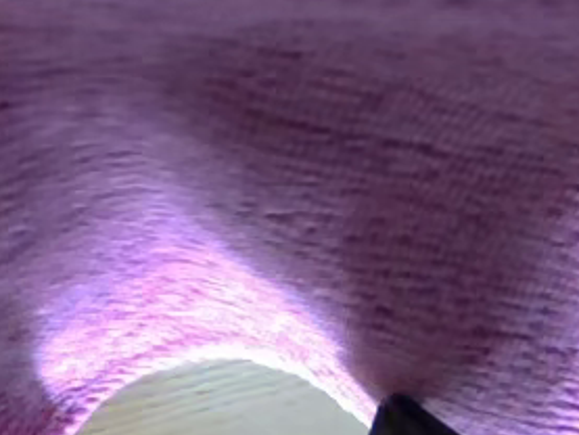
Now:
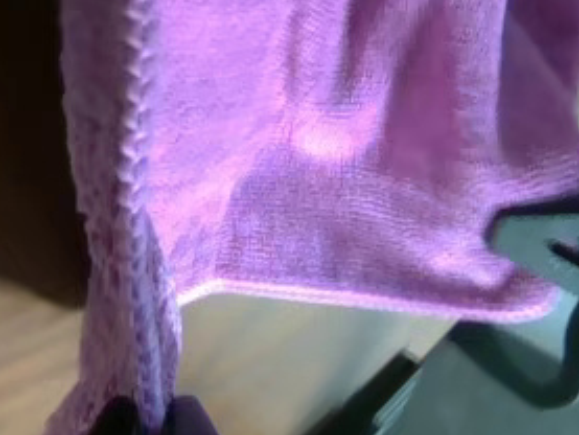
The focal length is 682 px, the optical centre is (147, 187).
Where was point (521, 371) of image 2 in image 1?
out of view
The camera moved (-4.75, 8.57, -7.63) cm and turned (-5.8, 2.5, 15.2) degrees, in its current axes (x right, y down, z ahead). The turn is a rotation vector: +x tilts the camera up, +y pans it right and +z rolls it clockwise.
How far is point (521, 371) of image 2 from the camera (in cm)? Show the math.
Match in image 1: out of view, so can't triangulate
Depth by eye ≈ 162.4 cm
